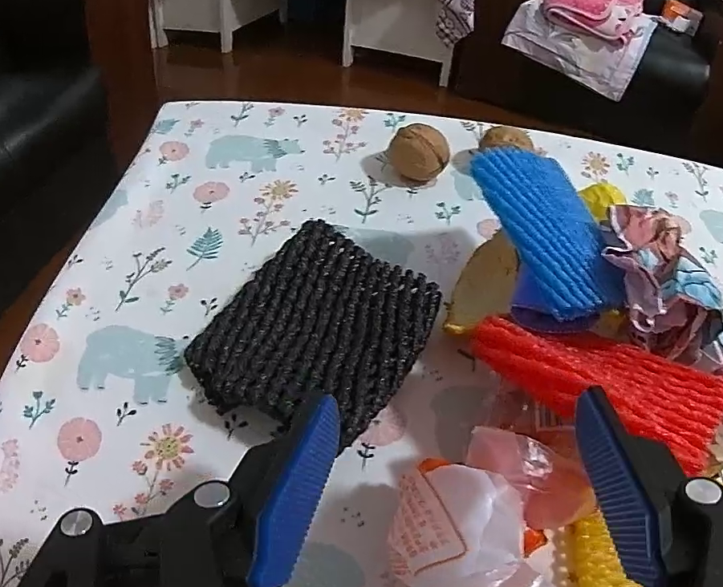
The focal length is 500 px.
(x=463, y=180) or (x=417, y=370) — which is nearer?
(x=417, y=370)

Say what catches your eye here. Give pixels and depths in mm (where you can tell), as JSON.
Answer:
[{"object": "black net", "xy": [313, 328]}, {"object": "counter", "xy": [209, 243], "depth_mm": 264}]

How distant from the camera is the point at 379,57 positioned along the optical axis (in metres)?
1.63

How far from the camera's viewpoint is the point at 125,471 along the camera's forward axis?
17.5cm

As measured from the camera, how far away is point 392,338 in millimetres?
203

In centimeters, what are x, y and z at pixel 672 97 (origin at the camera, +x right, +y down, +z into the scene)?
(85.2, -55.9, 111.0)

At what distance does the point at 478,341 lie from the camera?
0.574 feet

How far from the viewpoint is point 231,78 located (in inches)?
61.98

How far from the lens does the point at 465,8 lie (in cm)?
122.5

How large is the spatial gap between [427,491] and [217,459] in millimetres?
87

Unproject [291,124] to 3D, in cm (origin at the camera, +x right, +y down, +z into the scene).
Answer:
(-5.3, -11.9, 33.8)

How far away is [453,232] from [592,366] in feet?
0.45

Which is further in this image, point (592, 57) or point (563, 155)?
point (592, 57)

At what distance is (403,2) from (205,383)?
150.9cm

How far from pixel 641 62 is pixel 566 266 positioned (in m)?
1.29

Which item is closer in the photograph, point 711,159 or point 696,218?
point 696,218

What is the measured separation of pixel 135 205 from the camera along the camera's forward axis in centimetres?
28.1

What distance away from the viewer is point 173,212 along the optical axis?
283mm
